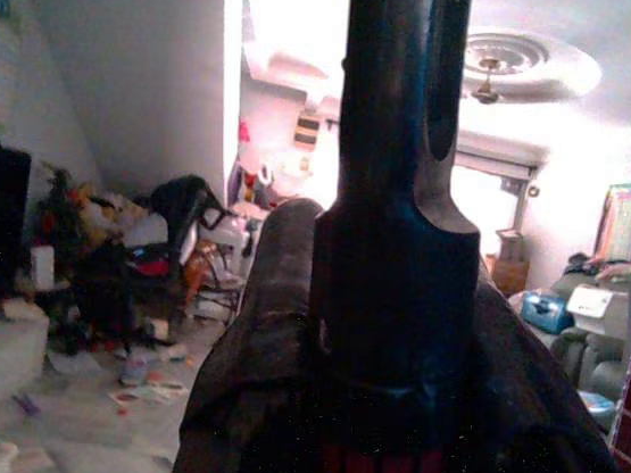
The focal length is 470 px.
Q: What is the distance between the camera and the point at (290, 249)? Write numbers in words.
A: Seventy-eight millimetres.
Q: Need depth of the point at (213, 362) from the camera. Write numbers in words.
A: Sixty-nine millimetres.
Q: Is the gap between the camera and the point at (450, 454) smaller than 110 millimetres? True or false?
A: True.
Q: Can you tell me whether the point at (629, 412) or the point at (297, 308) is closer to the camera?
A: The point at (297, 308).
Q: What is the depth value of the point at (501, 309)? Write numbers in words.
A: Seventy millimetres.
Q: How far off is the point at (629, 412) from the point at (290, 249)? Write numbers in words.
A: Six hundred thirty-three millimetres.
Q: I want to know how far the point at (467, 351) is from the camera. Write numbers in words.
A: Sixty-one millimetres.
